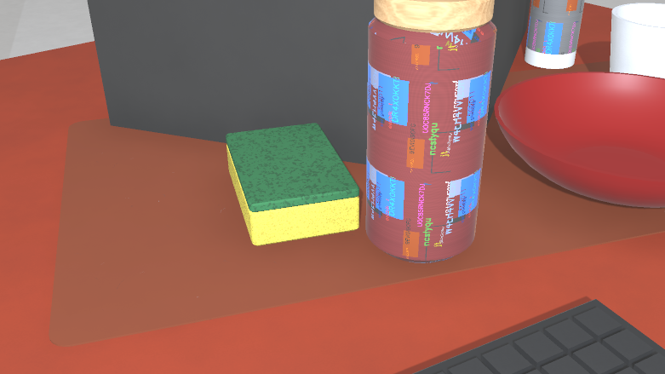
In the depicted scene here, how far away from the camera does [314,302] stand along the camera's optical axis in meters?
0.381

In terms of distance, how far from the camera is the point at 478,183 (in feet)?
1.309

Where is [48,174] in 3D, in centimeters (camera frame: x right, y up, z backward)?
(-20.9, 0.9, -51.7)

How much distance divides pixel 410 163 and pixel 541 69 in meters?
0.384

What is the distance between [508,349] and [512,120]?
242 millimetres

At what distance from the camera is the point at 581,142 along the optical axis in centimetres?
54.0

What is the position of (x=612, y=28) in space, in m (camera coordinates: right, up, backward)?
(0.235, 0.133, -0.580)

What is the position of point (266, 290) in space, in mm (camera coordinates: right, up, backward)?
(-37, -58, -390)

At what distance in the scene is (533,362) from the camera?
1.037 feet

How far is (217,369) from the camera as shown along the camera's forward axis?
1.107ft

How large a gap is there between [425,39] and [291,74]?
0.183m

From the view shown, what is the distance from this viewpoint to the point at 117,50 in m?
0.552

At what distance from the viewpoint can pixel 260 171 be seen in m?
0.448

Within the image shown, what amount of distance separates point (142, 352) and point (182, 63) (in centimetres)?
25.9

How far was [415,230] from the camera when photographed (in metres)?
0.393

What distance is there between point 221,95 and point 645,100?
0.336 meters

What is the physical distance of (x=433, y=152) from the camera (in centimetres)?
36.8
